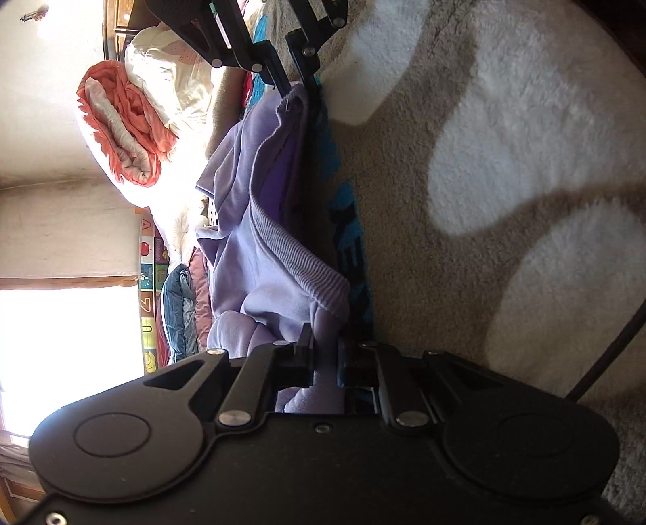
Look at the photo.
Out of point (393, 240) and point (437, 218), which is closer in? point (437, 218)
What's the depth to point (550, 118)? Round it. around 6 centimetres
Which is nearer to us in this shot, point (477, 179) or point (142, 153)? point (477, 179)
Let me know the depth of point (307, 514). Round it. around 4 centimetres
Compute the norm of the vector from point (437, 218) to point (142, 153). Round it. around 107 centimetres
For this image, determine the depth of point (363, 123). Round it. around 14 centimetres
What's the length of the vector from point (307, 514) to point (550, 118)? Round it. around 11 centimetres
